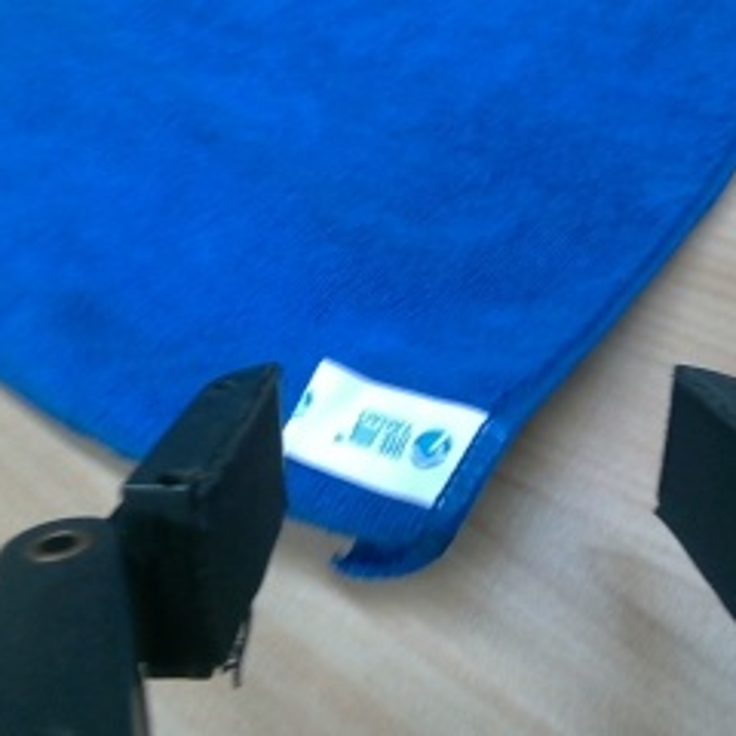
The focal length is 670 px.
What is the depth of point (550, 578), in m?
0.14
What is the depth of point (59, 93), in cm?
24.9
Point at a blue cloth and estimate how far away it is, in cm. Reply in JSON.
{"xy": [167, 191], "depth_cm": 21.2}
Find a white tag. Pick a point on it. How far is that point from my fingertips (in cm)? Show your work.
Where the fingertips would meet: pixel (468, 406), depth ≈ 11.2 cm
White tag: pixel (381, 437), depth ≈ 13.6 cm
Ahead = object depth − fingertip depth = 13.6 − 11.2 = 2.4 cm
Right of the fingertips ≈ -1.6 cm
Down from the fingertips ≈ 0.8 cm
Total distance = √(ahead² + right² + down²) = √(2.4² + (-1.6)² + 0.8²) = 3.0 cm
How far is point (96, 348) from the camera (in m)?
0.19
